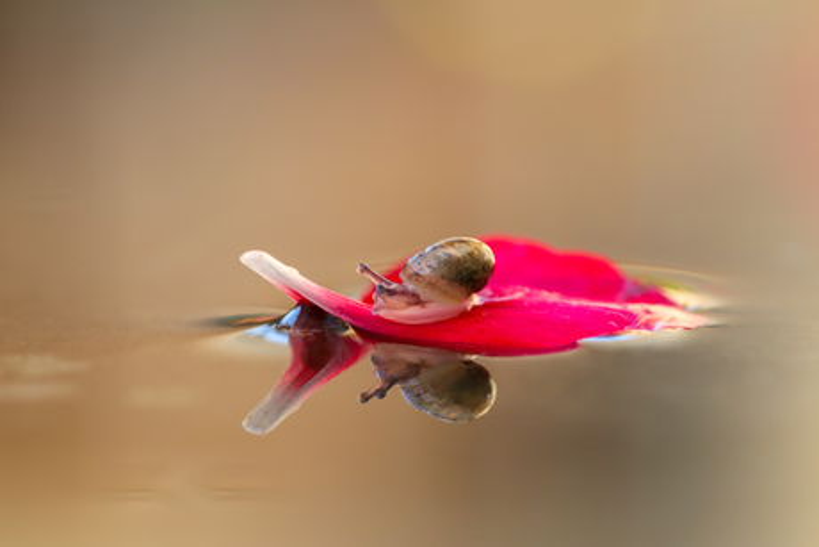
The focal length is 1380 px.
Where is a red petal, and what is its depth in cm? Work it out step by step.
Location: (517, 316)
Edges: (243, 259), (702, 319)
Apparent span = √((702 - 243)² + (319 - 259)²) = 463 px
True span ≈ 3.8 cm
Depth = focal length × true span / apparent span = 1380 × 3.8 / 463 = 11.3 cm
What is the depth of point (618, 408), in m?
0.094
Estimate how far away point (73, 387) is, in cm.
9.9
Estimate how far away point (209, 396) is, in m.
0.097
